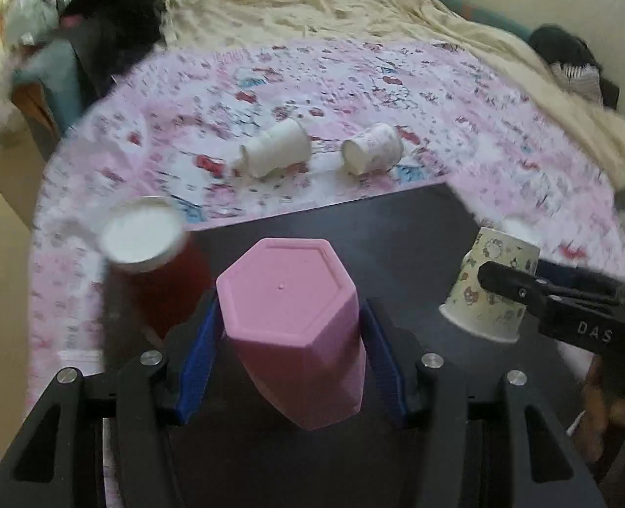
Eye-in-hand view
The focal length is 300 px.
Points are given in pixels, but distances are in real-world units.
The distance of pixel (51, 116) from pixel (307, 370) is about 524 mm.
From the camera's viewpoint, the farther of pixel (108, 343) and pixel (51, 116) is pixel (51, 116).
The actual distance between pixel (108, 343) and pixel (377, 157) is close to 397 mm.
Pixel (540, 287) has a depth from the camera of 144 mm.
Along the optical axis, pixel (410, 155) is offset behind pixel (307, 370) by 349 mm.
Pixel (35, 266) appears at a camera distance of 276 mm.
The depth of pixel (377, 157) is 389 mm.
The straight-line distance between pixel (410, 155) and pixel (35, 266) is 584 mm.
